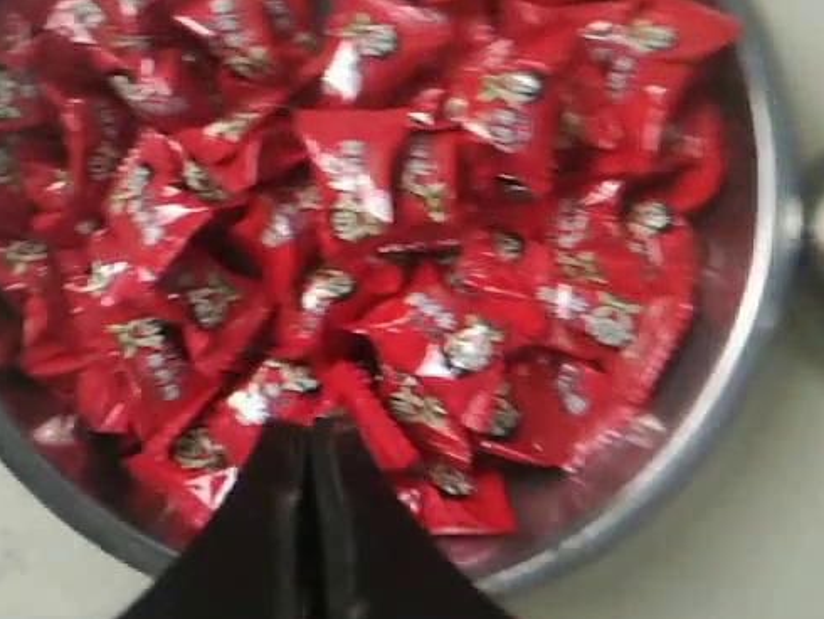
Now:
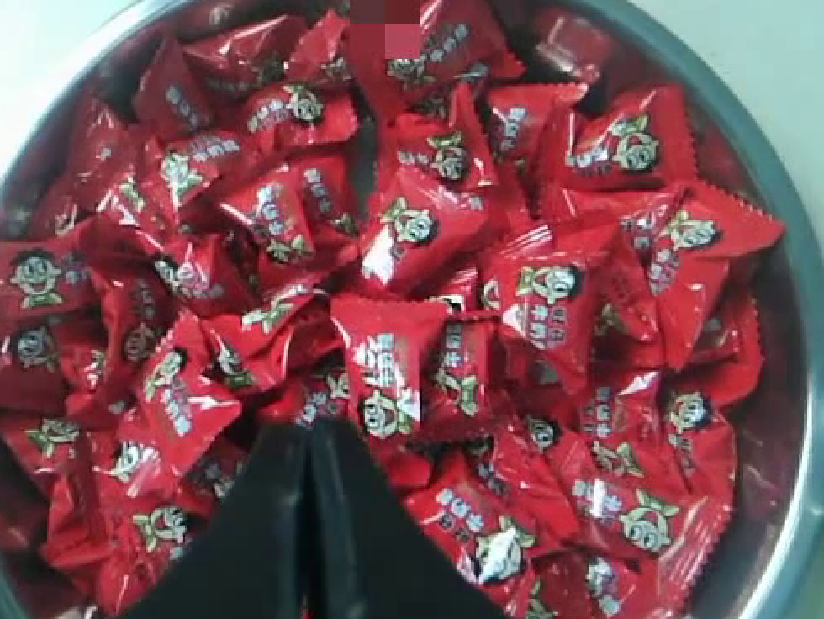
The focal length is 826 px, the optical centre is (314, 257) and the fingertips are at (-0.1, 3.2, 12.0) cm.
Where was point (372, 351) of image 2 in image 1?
[339, 158]
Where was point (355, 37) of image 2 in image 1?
out of view
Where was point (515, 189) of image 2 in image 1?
[476, 3]
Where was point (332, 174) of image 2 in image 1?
out of view
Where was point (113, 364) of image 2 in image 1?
[77, 183]
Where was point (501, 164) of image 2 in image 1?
out of view
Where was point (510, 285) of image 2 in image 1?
[473, 95]
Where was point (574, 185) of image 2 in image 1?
out of view
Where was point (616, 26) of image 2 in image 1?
out of view
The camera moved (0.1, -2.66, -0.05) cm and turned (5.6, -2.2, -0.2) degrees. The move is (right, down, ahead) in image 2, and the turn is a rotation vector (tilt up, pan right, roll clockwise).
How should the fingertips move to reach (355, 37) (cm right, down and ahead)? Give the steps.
Match in image 1: out of view, so can't triangulate
Depth by eye ≈ 24.0 cm
Right of the camera = (x - centre x) · depth / focal length = (355 - 314) · 24.0 / 826 = 1.2 cm
Down from the camera = (y - centre y) · depth / focal length = (37 - 257) · 24.0 / 826 = -6.4 cm
Offset = (right, down, depth) - fingertips = (1.2, -6.4, 24.0) - (-0.1, 3.2, 12.0) = (1.3, -9.6, 12.0) cm
Is that point where the fingertips would close? no
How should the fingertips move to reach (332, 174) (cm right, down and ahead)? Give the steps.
Match in image 1: out of view, so can't triangulate
Depth by eye ≈ 25.1 cm
Right of the camera = (x - centre x) · depth / focal length = (332 - 314) · 25.1 / 826 = 0.5 cm
Down from the camera = (y - centre y) · depth / focal length = (174 - 257) · 25.1 / 826 = -2.5 cm
Offset = (right, down, depth) - fingertips = (0.5, -2.5, 25.1) - (-0.1, 3.2, 12.0) = (0.6, -5.7, 13.1) cm
Is that point where the fingertips would close? no
